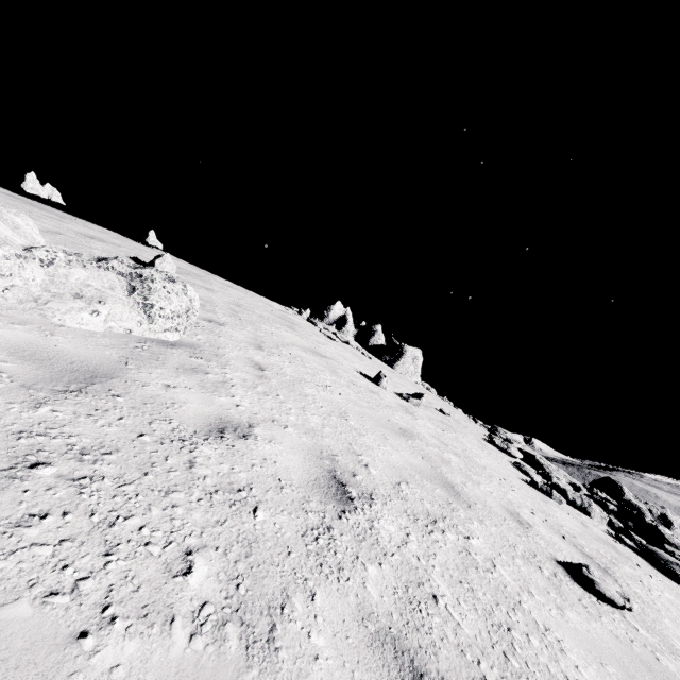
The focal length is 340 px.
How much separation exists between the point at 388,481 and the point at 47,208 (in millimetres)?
13093

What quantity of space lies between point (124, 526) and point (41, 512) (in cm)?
32

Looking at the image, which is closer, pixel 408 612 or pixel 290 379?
pixel 408 612

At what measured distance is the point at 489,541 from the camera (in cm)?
333

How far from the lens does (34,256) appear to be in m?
3.63

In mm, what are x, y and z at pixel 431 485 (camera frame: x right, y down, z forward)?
(1107, 1746, 4094)

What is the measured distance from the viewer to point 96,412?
7.42 ft

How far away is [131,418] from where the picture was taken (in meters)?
2.40

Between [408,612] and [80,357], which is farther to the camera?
[80,357]

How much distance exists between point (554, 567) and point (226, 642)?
3713 mm

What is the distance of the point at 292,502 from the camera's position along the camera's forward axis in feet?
7.68

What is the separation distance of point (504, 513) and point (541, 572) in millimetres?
1279

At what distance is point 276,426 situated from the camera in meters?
3.51

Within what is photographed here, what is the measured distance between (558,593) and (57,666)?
11.9 feet

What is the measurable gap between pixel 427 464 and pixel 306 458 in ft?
8.08

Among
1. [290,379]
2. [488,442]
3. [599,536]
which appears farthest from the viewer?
[488,442]

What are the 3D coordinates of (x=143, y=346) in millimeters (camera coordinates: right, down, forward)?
(-2222, 78, 3854)

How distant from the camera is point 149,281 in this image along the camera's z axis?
13.9 ft

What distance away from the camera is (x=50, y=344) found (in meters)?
2.89

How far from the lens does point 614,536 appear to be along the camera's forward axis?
284 inches

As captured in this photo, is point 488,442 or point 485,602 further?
point 488,442

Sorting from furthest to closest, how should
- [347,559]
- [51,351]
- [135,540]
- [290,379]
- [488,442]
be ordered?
[488,442]
[290,379]
[51,351]
[347,559]
[135,540]

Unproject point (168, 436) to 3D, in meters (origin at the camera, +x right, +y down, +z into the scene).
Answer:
(-1.21, 0.68, 2.40)
